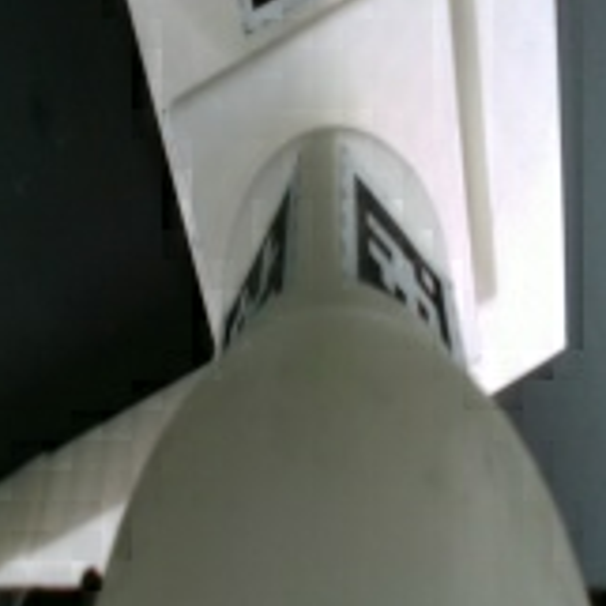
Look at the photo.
**Question:** What's the z-distance of the point at (39, 193) from the camera? Tell me briefly.
**Answer:** Estimated at 18.4 cm.

**Question:** Would you say the point at (178, 261) is behind the point at (175, 20), depth-wise, from the camera's view? (Y/N)
**Answer:** Y

**Question:** i need the depth for the point at (39, 73)
Tell me briefly.
**Answer:** Around 17.4 cm.

**Question:** How far is the point at (122, 197) from me, looking through this camera? Answer in a sentence.
**Answer:** The depth is 18.8 cm.

**Question:** Is it more than 41 cm from the camera to the point at (9, 69)? (Y/N)
**Answer:** N

